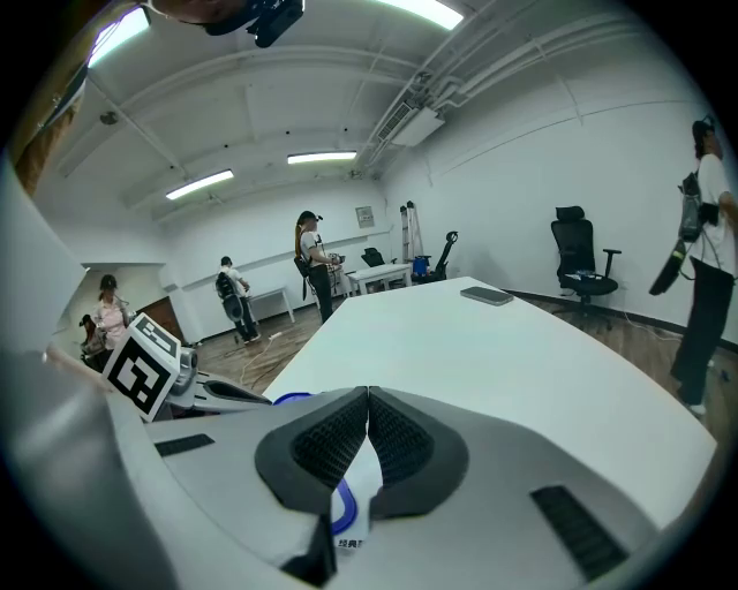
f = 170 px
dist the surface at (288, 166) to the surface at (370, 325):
4.18 m
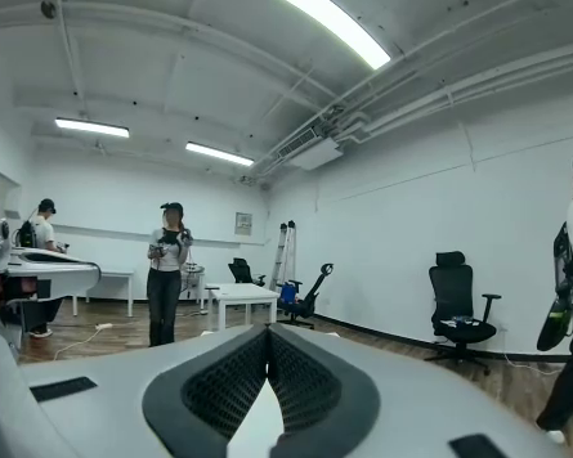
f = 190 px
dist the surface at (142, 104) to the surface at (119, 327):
3.49 m
